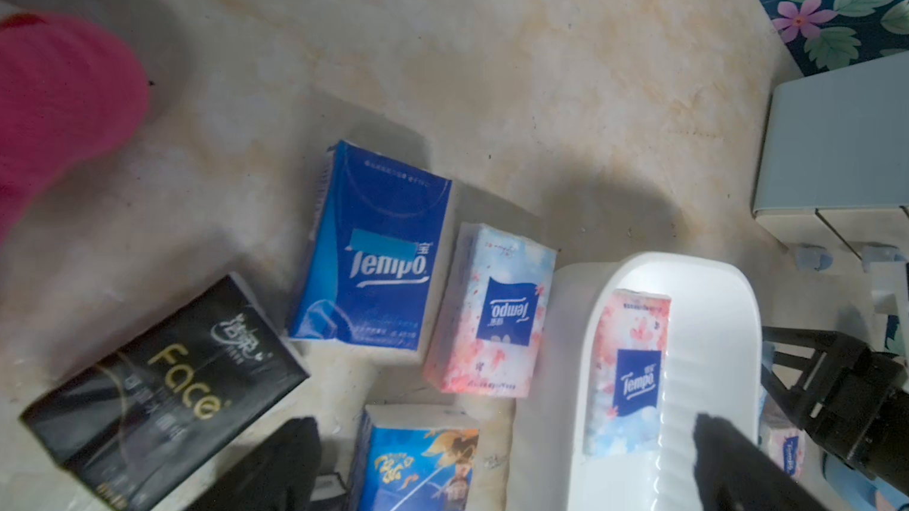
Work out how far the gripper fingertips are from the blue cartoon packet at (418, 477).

10.2 cm

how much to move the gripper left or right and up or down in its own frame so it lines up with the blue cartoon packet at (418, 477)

left: 4.1 cm, then down: 8.4 cm

